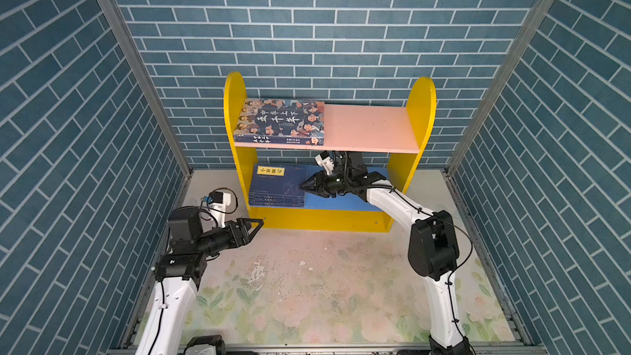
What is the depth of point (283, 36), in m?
0.85
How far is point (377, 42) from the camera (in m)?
0.87
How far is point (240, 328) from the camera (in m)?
0.82
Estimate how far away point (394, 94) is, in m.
1.00
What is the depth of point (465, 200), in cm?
119.0
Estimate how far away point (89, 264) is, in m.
0.71
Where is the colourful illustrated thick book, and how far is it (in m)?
(268, 121), 0.757 m
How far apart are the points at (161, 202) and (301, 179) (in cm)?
57.0
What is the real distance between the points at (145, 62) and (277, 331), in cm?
96.6
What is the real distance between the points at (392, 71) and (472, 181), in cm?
56.6
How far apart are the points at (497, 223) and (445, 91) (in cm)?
50.4
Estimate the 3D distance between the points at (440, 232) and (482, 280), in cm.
45.5
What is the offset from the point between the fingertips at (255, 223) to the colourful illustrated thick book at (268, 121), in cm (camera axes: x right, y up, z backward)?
3.6, 27.9, 0.3
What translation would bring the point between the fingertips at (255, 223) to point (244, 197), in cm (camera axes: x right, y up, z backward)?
-6.8, 7.0, -15.3
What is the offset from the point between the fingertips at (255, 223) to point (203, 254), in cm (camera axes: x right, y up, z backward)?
-8.1, -5.1, 16.4
